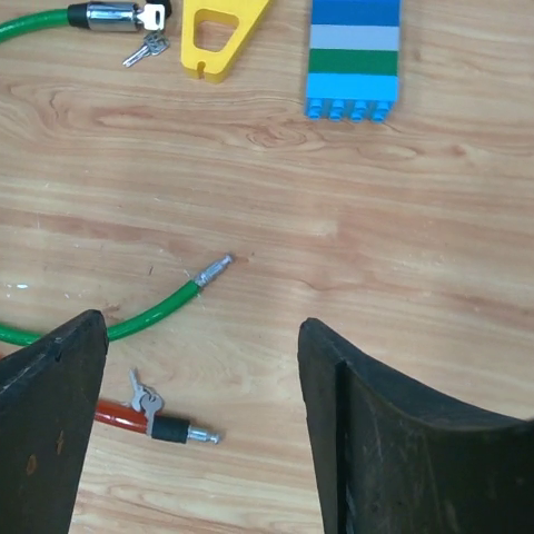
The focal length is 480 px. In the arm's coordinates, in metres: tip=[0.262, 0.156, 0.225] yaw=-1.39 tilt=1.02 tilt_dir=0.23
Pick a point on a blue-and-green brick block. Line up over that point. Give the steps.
Blue-and-green brick block: at (356, 25)
Spot straight below the gripper: (238, 329)
Error right in the picture ≈ 0.091 m
Error up in the picture ≈ 0.219 m
Picture right, in the arm's axes = (cos(yaw), sin(yaw)) = (cos(-1.39), sin(-1.39)) = (0.180, -0.984)
Picture up, in the arm's axes = (-sin(yaw), cos(yaw)) = (0.984, 0.180)
Move = error right * picture right + error up * picture up = 0.091 * (0.180, -0.984) + 0.219 * (0.984, 0.180) = (0.232, -0.050) m
Target = tip + move = (0.262, 0.156) + (0.232, -0.050) = (0.494, 0.106) m
Distance to move = sqrt(0.232^2 + (-0.050)^2) = 0.237 m
Already lined up (within 0.02 m)? 0.237 >= 0.02, so no
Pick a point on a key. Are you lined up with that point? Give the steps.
Key: at (156, 43)
Spot straight below the gripper: (238, 329)
Error right in the picture ≈ -0.064 m
Error up in the picture ≈ 0.232 m
Picture right, in the arm's axes = (cos(yaw), sin(yaw)) = (cos(-1.39), sin(-1.39)) = (0.180, -0.984)
Picture up, in the arm's axes = (-sin(yaw), cos(yaw)) = (0.984, 0.180)
Move = error right * picture right + error up * picture up = -0.064 * (0.180, -0.984) + 0.232 * (0.984, 0.180) = (0.217, 0.105) m
Target = tip + move = (0.262, 0.156) + (0.217, 0.105) = (0.479, 0.261) m
Distance to move = sqrt(0.217^2 + 0.105^2) = 0.241 m
Lined up (within 0.02 m)? 0.241 >= 0.02, so no
